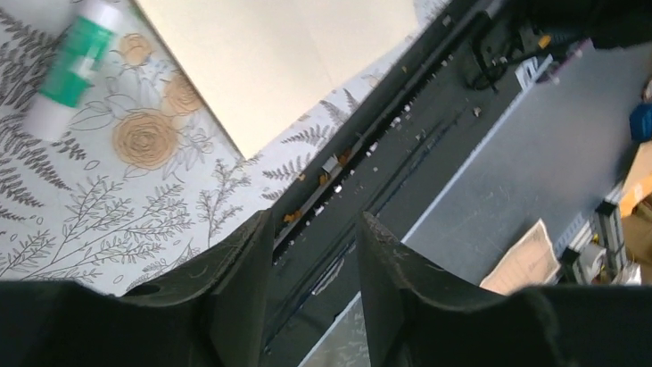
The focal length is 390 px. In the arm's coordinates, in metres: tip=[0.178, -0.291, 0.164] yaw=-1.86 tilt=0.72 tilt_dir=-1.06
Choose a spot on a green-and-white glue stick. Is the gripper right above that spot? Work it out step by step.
Green-and-white glue stick: at (71, 68)
Going straight down, the gripper lands at: (201, 128)
Gap right in the image ~ -0.069 m
Gap up in the image ~ 0.047 m
Image right, in the arm's axes = (cos(yaw), sin(yaw)) = (cos(-1.86), sin(-1.86)) = (-0.285, -0.958)
Image up, in the arm's axes = (-sin(yaw), cos(yaw)) = (0.958, -0.285)
Move = gap right * image right + gap up * image up = -0.069 * (-0.285, -0.958) + 0.047 * (0.958, -0.285) = (0.065, 0.053) m
Target = tip + move = (0.178, -0.291) + (0.065, 0.053) = (0.243, -0.238) m
Distance to move = sqrt(0.065**2 + 0.053**2) = 0.084 m
Lined up (within 0.02 m)? 0.084 >= 0.02, so no
